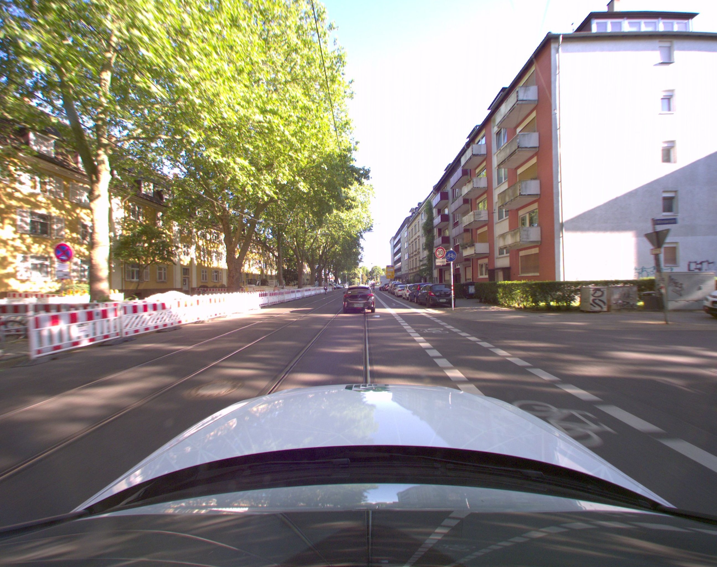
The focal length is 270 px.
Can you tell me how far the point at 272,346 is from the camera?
656 cm

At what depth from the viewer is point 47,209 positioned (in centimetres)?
1881

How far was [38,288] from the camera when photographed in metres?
18.2

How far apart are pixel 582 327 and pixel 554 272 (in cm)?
764

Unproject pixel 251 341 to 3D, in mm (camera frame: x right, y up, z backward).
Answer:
(-3019, -1598, -7252)

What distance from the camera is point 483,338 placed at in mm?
7185

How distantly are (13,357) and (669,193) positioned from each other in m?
27.3

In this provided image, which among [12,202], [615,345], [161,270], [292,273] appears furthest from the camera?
[292,273]

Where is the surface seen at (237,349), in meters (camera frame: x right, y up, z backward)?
(-3.03, -1.59, -6.44)

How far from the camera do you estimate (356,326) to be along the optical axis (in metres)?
9.56

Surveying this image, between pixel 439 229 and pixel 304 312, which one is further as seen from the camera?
pixel 439 229

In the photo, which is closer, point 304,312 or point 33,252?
point 304,312

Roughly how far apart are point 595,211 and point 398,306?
475 inches

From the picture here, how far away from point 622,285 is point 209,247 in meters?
43.0

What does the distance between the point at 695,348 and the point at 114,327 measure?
14503 mm

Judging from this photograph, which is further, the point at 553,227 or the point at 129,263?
the point at 129,263

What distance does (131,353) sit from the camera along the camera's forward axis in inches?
242

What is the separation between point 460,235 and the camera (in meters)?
28.1

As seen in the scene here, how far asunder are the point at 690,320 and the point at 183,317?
1860 cm

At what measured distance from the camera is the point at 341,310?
15680 millimetres

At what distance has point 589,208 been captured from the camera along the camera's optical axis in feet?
48.1

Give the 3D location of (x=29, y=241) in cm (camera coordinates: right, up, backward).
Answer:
(-2212, 266, -1778)

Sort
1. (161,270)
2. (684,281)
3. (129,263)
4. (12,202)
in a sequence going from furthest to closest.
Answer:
1. (161,270)
2. (129,263)
3. (12,202)
4. (684,281)
